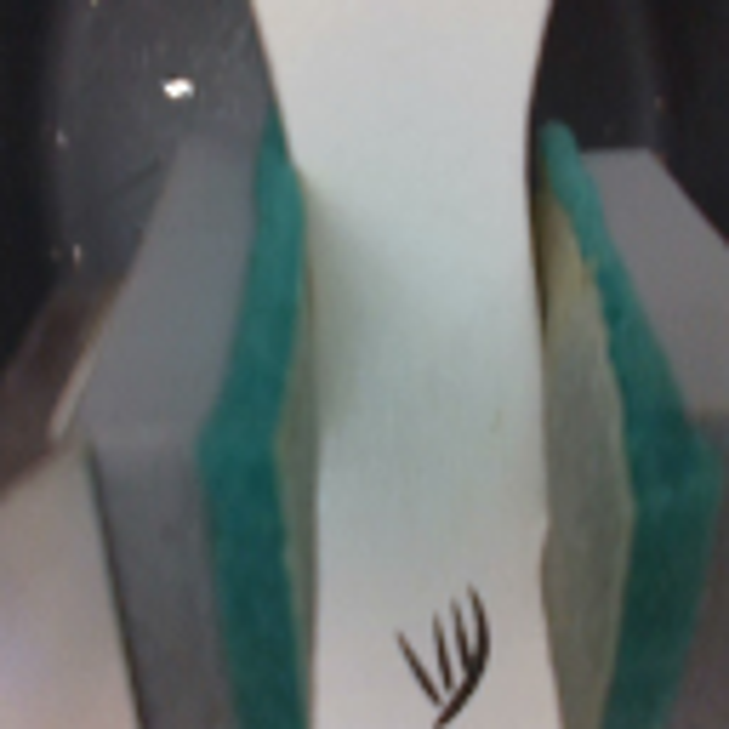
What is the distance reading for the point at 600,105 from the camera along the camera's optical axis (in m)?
0.145

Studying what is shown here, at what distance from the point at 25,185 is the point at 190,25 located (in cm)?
4.2

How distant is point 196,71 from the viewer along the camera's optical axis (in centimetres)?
14.0

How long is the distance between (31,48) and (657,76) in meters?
0.124

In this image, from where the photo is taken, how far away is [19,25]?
13.4 cm

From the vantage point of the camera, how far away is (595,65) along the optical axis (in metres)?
0.143

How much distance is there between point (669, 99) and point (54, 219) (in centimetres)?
12.8

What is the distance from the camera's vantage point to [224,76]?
0.140 meters

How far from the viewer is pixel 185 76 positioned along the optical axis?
0.140 m

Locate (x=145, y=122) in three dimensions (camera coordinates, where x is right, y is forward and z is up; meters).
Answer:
(-0.045, 0.143, 0.038)

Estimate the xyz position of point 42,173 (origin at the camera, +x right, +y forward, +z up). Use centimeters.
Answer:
(-6.6, 14.4, 3.1)

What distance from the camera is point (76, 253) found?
15.1 cm

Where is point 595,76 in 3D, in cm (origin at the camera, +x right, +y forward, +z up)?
(4.7, 14.3, 4.5)

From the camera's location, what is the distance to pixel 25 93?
0.138 m

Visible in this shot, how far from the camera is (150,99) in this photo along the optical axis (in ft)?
0.465

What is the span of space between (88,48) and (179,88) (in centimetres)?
1.8
